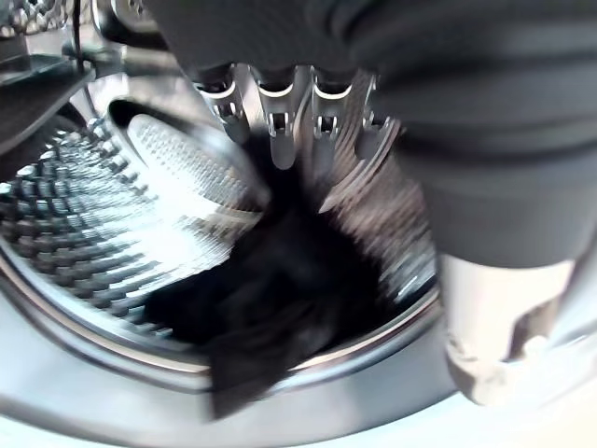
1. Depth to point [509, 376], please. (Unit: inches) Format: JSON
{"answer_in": 3.2}
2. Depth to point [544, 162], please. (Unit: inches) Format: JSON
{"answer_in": 1.9}
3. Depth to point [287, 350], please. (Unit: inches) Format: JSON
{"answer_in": 4.0}
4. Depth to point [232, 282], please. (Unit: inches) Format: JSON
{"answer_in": 5.0}
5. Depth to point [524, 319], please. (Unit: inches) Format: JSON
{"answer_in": 2.6}
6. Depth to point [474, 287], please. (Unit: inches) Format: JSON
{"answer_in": 2.7}
